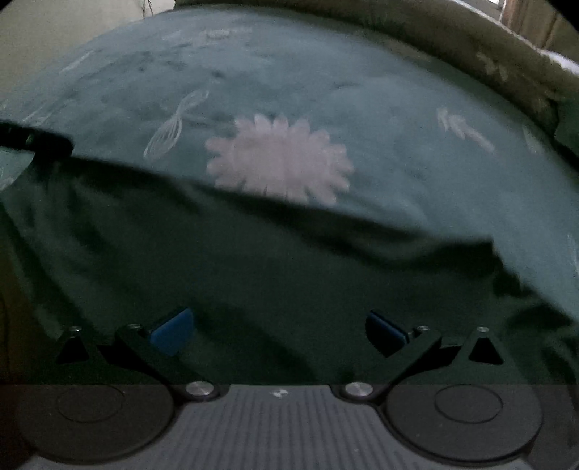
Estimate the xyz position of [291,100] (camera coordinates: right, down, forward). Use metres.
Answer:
(0.016, -0.190, 0.311)

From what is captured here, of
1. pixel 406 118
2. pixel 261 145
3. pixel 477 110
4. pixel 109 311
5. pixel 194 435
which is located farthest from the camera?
pixel 477 110

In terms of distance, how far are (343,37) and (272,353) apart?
0.696 m

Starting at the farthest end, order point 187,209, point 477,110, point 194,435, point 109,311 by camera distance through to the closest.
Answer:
1. point 477,110
2. point 187,209
3. point 109,311
4. point 194,435

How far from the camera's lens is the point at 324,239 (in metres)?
0.193

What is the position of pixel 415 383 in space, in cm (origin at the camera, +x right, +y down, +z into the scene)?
(3.5, 3.4, 5.6)

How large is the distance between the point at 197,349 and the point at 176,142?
0.212m

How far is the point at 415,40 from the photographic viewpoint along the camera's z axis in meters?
0.558

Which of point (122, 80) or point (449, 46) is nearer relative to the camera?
point (122, 80)

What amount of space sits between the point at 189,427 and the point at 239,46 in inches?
22.89

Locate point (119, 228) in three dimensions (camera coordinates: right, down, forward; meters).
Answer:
(-0.133, -0.016, 0.196)

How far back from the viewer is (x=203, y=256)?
0.606ft

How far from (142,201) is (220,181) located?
7.2 centimetres

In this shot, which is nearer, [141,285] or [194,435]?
[194,435]

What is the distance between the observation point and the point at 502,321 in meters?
0.166

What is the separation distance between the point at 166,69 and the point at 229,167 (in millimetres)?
305

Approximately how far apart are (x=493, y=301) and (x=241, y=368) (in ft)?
0.689

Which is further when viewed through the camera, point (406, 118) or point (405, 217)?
point (406, 118)

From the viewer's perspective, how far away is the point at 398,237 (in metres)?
0.196

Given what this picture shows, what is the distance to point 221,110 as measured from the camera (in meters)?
0.290

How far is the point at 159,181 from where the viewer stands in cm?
21.5

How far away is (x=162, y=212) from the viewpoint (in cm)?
20.3

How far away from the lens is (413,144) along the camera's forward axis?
0.930ft
